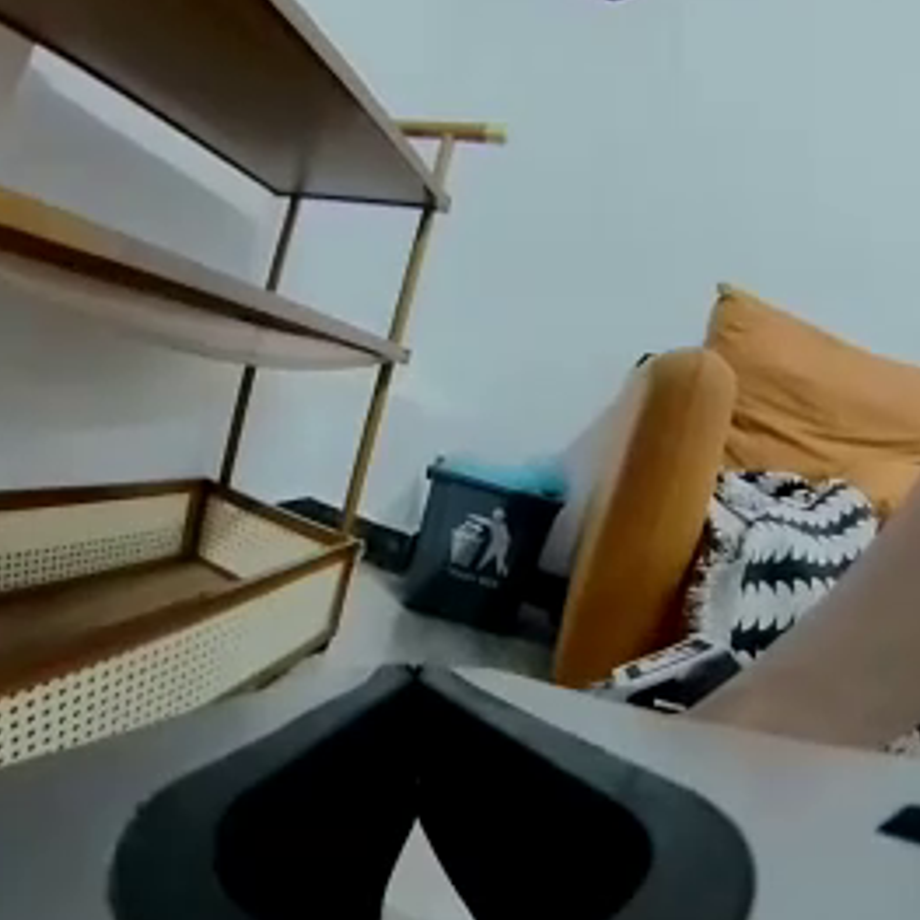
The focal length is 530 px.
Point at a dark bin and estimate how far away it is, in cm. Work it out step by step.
Location: (480, 536)
Endpoints: (421, 532), (536, 560)
Apparent size = sqrt((536 - 421)**2 + (560 - 532)**2) = 118 px
Physical size ~ 22.7 cm
Depth = focal length * physical size / apparent size = 530 * 22.7 / 118 = 102.0 cm
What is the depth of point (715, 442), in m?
0.470
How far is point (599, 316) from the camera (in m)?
1.131
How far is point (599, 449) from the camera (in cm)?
112.4
